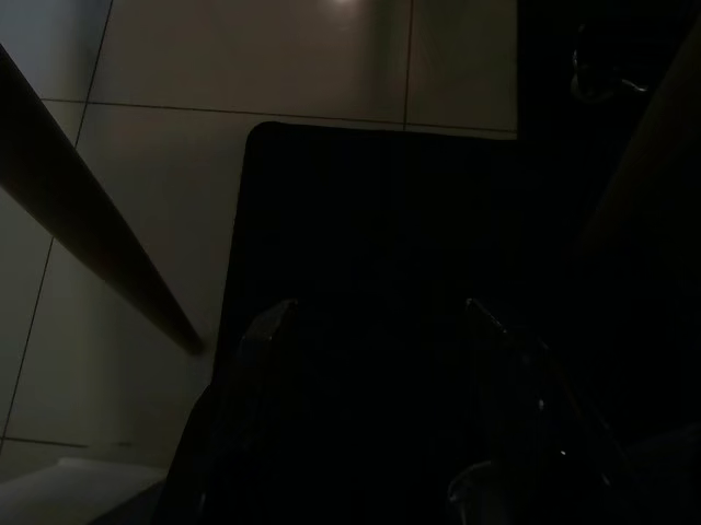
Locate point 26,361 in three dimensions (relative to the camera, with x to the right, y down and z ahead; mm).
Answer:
(-565, 172, 751)

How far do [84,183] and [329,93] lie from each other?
62.4 cm

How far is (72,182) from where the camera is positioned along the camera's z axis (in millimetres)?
304

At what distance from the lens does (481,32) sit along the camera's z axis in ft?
2.88

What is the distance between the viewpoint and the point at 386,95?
0.85m

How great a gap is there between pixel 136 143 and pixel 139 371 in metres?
0.44

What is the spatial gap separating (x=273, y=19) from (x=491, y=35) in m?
0.45

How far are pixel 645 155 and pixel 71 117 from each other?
3.236 ft

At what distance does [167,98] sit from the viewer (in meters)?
0.87

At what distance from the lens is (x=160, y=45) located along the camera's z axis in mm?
897

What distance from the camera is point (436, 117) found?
2.745 feet

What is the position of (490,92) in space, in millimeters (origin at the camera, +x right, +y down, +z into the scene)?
(273, -333, 845)

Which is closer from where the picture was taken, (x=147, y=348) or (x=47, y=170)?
(x=47, y=170)

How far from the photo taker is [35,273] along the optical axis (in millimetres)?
789

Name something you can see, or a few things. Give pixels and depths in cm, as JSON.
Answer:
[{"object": "black mat", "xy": [362, 209], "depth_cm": 79.5}]

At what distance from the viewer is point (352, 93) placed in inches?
33.63

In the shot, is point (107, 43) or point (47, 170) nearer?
point (47, 170)
